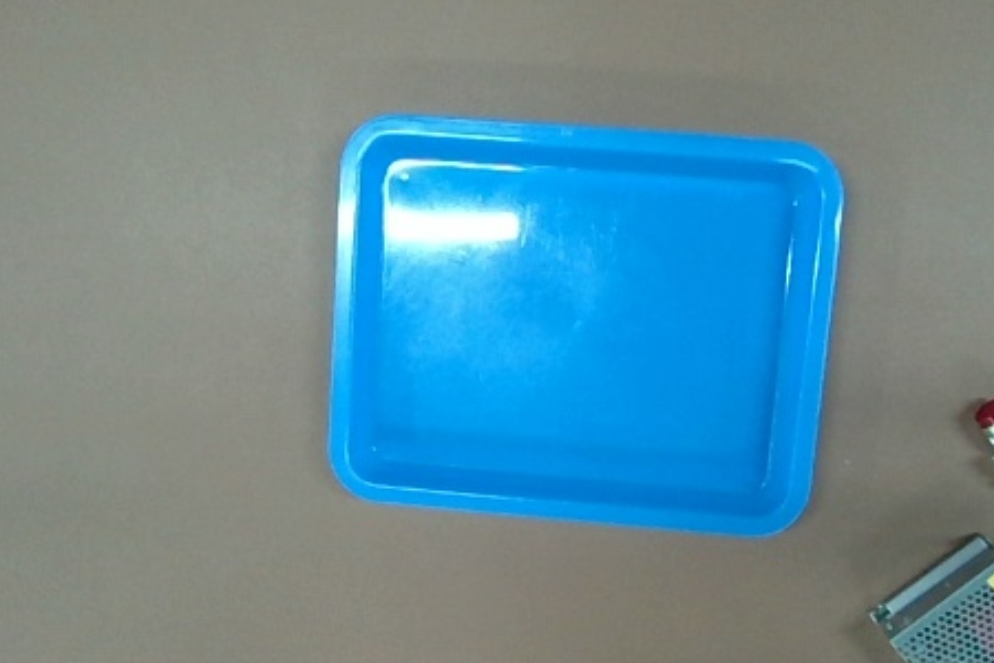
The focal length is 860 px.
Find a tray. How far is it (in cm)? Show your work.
Pixel: (584, 312)
Opposite edges: (337, 308), (826, 341)
Apparent span = √((826 - 337)² + (341 - 308)²) = 490 px
Physical span ≈ 33.1 cm
Distance from the camera = focal length × physical span / apparent span = 860 × 33.1 / 490 = 58.1 cm
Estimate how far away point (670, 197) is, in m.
0.588
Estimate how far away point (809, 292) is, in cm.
56.9
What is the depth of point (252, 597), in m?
0.642
